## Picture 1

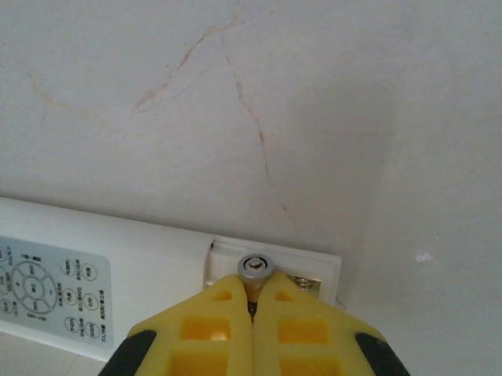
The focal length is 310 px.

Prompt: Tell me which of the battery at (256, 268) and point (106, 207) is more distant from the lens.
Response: Point (106, 207)

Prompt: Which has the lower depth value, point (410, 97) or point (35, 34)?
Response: Point (410, 97)

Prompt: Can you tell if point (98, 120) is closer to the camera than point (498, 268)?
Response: Nope

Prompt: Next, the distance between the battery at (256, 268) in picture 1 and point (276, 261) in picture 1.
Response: 0.7 cm

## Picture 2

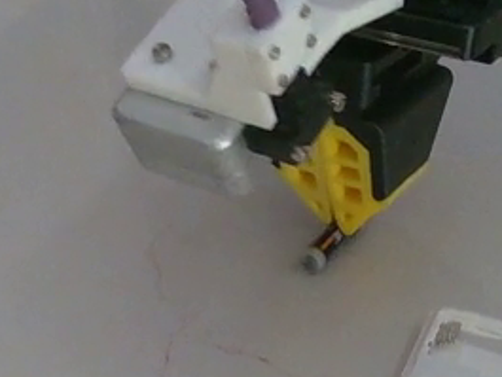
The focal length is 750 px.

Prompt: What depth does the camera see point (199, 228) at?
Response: 32.4 cm

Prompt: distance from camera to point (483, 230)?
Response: 31.6 cm

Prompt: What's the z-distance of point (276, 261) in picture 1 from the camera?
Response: 8.6 cm

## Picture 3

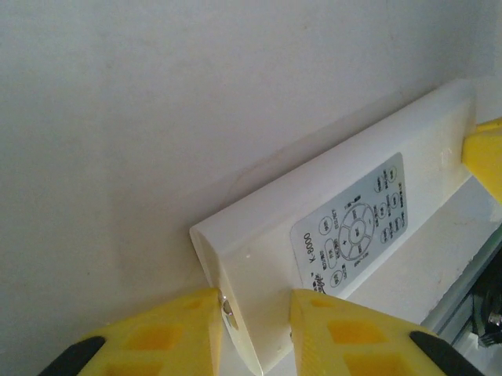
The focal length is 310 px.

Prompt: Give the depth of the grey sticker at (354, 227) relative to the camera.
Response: 10.8 cm

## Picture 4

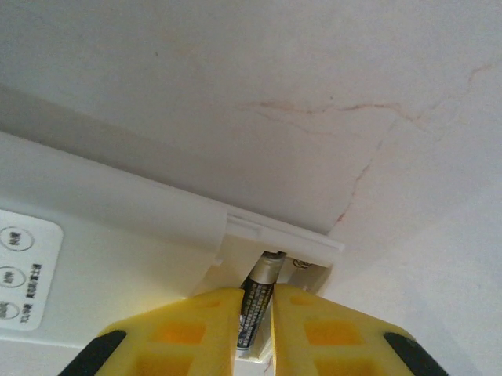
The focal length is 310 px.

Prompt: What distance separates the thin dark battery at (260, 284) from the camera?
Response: 8.5 cm

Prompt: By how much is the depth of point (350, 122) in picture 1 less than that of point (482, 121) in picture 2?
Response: 30.6 cm

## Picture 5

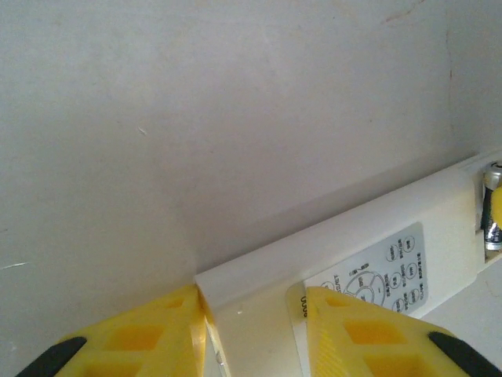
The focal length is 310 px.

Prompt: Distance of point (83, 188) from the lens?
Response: 7.8 cm

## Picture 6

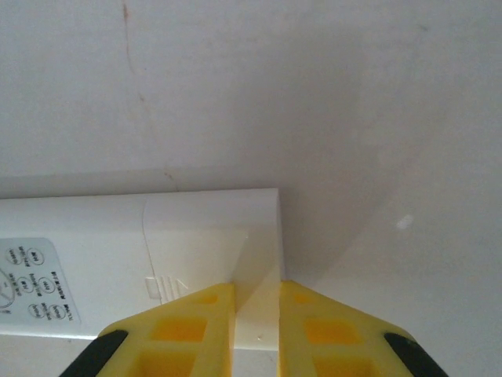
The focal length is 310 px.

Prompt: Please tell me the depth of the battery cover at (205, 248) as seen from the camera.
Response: 8.4 cm

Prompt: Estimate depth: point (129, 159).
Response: 9.7 cm

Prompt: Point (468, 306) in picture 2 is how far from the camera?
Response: 27.9 cm

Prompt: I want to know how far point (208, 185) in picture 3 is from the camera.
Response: 9.1 cm

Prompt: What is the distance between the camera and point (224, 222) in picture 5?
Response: 9.7 cm

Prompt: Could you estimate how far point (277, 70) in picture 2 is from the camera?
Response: 18.1 cm

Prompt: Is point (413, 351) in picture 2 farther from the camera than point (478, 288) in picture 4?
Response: Yep

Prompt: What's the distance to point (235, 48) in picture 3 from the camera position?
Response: 8.8 cm

